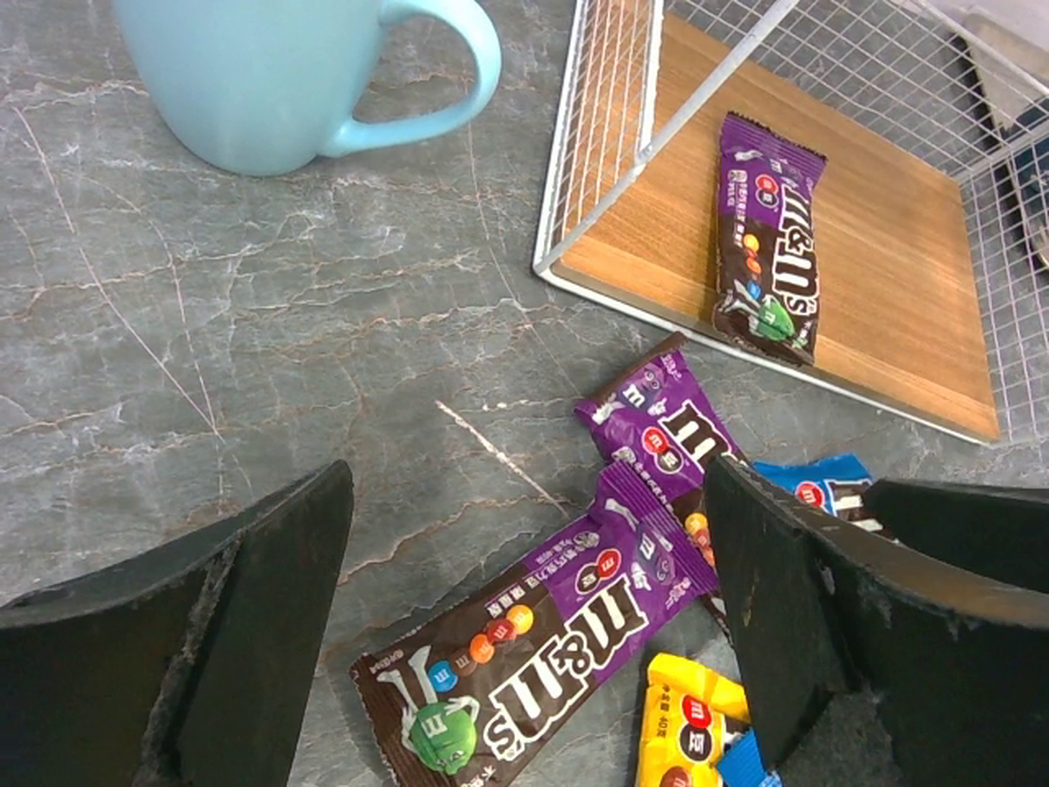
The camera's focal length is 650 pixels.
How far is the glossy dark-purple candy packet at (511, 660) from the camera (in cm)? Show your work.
Actual size ≈ 12.9 cm
Edges: (384, 759), (681, 529)
Size in pixels = √((681 - 384)² + (759 - 529)²) = 376 px
Distance from the camera = focal length · actual size / size in pixels = 650 · 12.9 / 376 = 22.3 cm
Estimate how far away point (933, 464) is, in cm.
35.6
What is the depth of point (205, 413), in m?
0.207
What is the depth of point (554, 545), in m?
0.229
